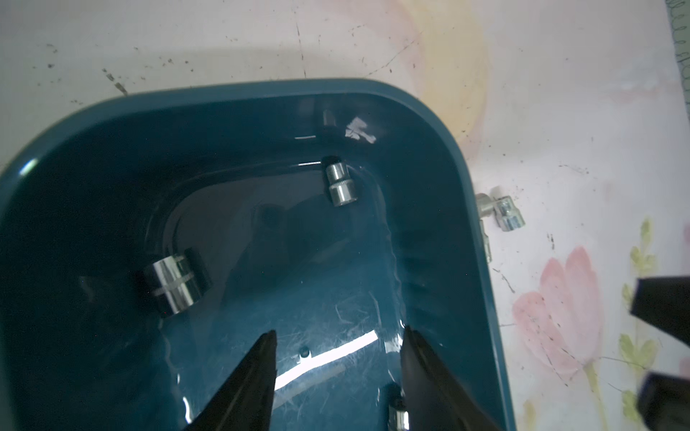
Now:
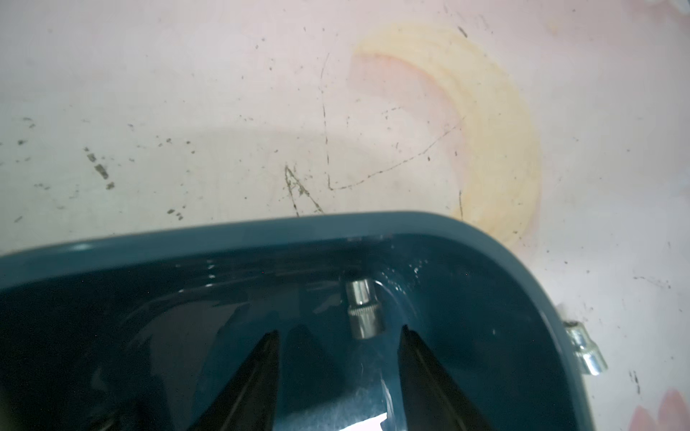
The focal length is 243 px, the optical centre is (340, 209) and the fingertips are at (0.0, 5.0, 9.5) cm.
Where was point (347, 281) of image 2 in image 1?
[327, 165]
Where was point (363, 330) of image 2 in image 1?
[341, 195]
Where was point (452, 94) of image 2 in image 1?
[410, 11]
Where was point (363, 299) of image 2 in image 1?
[339, 175]
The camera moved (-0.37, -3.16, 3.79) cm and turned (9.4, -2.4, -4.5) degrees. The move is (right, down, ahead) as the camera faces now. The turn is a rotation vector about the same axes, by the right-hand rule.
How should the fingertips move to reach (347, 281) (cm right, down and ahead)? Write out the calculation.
Same point in image 1: (327, 165)
Lens distortion: small, but non-square pixels can throw off triangulation
Depth by eye ≈ 11.7 cm
Right of the camera ≈ 0.4 cm
Down from the camera ≈ 3.2 cm
From the fingertips = (right, down, depth) − fingertips = (0.4, 3.2, 11.7) − (0.0, 5.0, 9.5) = (0.4, -1.8, 2.2) cm
If I closed now, would that point be between the fingertips? no
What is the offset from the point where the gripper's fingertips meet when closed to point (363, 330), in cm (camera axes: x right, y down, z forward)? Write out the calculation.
Same point in image 1: (341, 195)
Lens distortion: small, but non-square pixels can throw off triangulation
Depth by eye ≈ 11.0 cm
Right of the camera ≈ 1.1 cm
Down from the camera ≈ 5.1 cm
From the fingertips = (right, down, depth) − fingertips = (1.1, 5.1, 11.0) − (0.0, 5.0, 9.5) = (1.1, 0.1, 1.5) cm
If I closed now, would that point be between the fingertips? maybe
